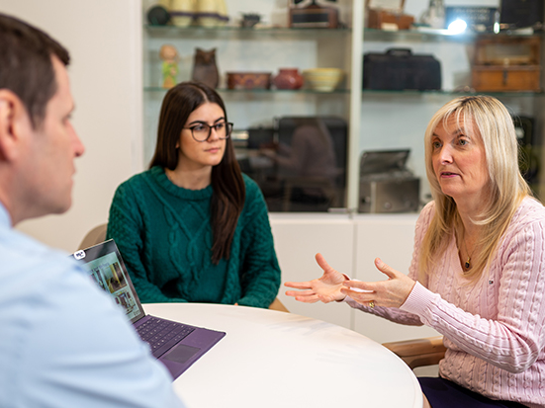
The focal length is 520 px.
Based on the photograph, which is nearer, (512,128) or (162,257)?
(512,128)

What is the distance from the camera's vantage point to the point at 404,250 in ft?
9.11

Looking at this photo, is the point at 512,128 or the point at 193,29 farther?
the point at 193,29

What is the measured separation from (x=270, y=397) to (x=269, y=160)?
77.4 inches

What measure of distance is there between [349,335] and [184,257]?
0.78m

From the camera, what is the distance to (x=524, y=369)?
1.27 m

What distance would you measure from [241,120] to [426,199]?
113 centimetres

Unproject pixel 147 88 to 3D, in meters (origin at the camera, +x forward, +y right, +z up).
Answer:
(2.73, -0.65, 0.61)

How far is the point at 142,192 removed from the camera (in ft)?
6.32

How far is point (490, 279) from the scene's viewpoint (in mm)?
1364

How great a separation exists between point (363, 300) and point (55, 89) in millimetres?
972

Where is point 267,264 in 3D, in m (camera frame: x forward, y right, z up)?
(2.04, -0.02, -0.23)

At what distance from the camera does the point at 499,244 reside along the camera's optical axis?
1.35 metres

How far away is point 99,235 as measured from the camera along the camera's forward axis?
6.91 ft

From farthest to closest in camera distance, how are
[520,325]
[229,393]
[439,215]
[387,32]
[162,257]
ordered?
[387,32] → [162,257] → [439,215] → [520,325] → [229,393]

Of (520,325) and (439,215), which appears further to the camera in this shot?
(439,215)

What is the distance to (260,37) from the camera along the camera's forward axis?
9.62 ft

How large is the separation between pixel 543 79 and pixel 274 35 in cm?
153

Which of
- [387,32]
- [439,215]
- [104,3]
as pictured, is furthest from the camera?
[387,32]

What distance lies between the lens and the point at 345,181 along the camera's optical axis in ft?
9.44

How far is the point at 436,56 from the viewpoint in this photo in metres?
3.05

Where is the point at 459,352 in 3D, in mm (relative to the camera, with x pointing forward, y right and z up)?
(1479, 522, -415)

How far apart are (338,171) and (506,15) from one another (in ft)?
4.19
